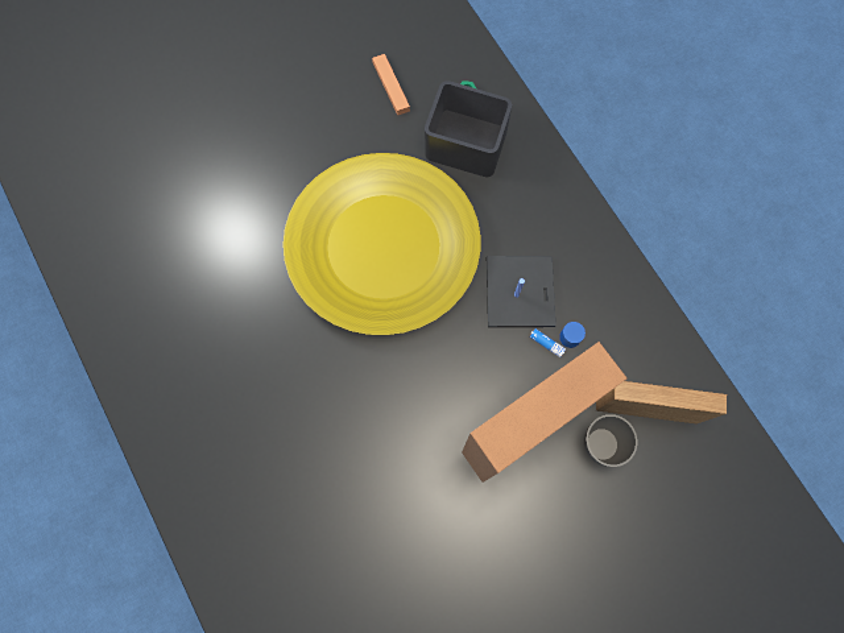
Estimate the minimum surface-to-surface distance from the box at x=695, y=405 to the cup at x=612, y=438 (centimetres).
1.1
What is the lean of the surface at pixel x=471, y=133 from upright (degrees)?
90
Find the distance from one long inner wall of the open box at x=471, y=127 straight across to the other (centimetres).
8.1
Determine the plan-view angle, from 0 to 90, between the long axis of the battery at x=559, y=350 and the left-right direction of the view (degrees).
36
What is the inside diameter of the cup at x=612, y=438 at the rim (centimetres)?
5.9
